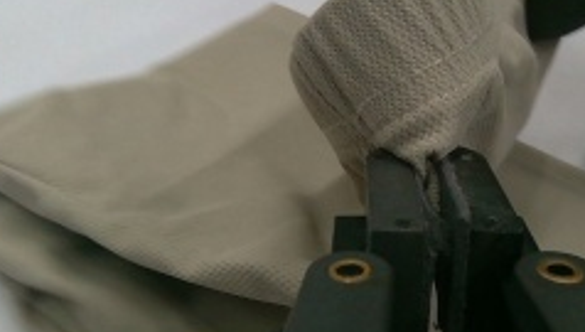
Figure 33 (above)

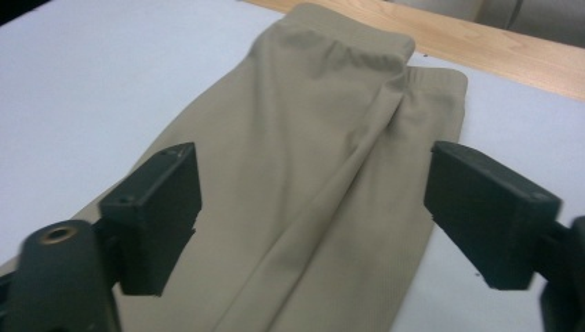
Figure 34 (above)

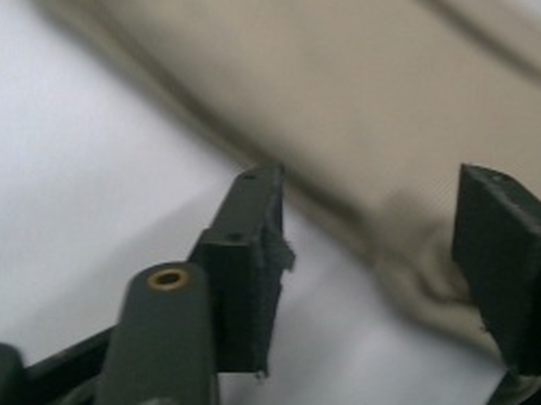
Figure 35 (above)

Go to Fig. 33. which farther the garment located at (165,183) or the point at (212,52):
The point at (212,52).
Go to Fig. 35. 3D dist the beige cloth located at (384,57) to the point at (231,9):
57 mm.
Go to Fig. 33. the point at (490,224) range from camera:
77 mm.
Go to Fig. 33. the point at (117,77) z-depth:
253 mm.
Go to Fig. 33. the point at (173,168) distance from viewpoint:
210 mm.
